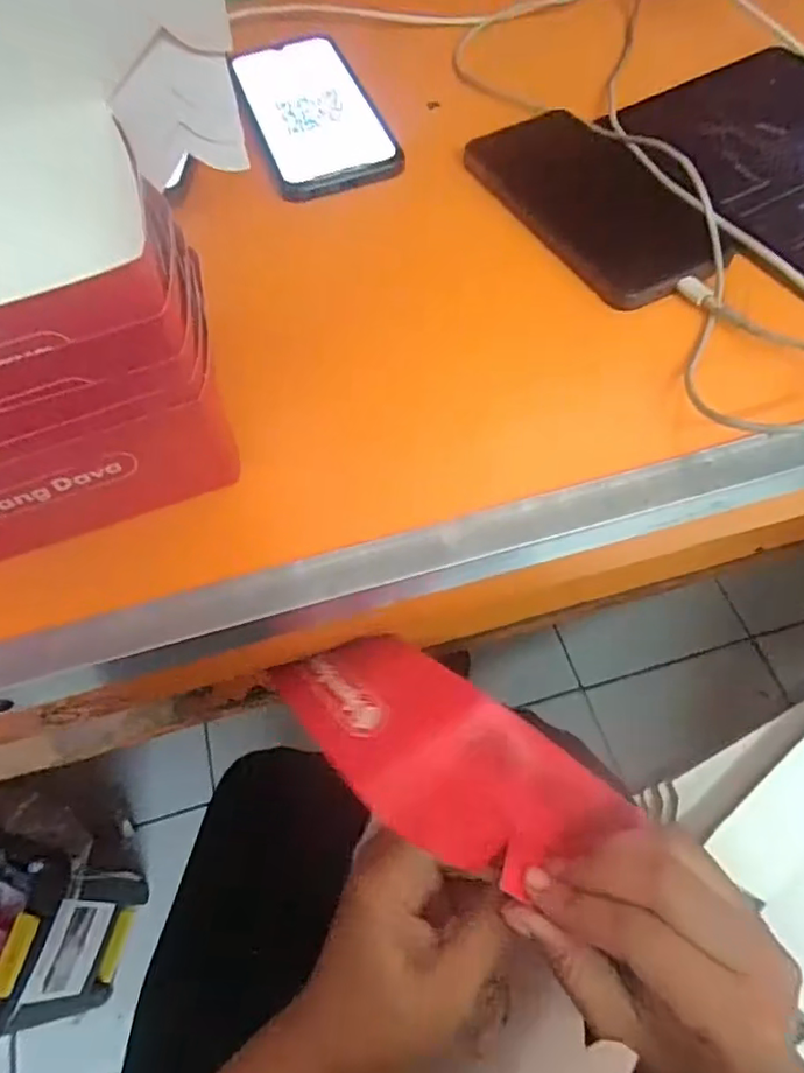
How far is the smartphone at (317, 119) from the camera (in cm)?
46.0
